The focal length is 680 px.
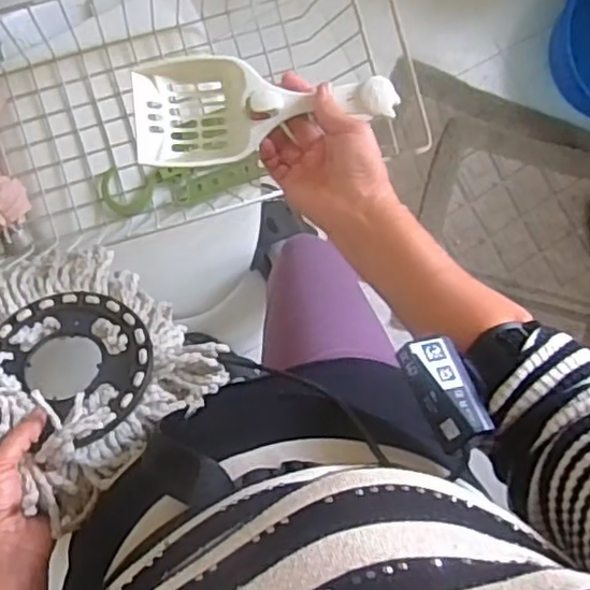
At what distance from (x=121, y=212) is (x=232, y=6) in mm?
322

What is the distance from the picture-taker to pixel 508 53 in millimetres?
1442

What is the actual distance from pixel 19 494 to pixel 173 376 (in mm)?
153

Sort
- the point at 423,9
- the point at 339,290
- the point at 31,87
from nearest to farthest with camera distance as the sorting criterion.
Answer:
the point at 339,290, the point at 31,87, the point at 423,9

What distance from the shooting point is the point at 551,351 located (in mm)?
430

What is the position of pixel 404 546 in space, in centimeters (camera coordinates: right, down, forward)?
(4.3, 10.0, 28.6)

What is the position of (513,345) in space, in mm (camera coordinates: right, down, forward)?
(133, 30, 433)

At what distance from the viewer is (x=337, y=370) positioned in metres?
0.658

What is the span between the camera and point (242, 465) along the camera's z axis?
45.6 cm

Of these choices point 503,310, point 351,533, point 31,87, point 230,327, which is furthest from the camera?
point 230,327

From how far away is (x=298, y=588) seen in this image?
278 mm

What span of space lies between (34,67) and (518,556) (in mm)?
841

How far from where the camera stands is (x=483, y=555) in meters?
0.281

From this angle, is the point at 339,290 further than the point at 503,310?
Yes

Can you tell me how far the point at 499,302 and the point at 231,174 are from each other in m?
0.547

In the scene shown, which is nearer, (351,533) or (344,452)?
(351,533)

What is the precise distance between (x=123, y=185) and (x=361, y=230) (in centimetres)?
49.4

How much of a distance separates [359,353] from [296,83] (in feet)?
0.838

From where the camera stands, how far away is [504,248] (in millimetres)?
1434

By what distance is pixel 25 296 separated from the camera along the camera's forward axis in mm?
639

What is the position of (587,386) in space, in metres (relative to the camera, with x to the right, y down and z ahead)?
(0.168, 0.052, 0.415)

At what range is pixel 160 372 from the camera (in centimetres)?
59.2
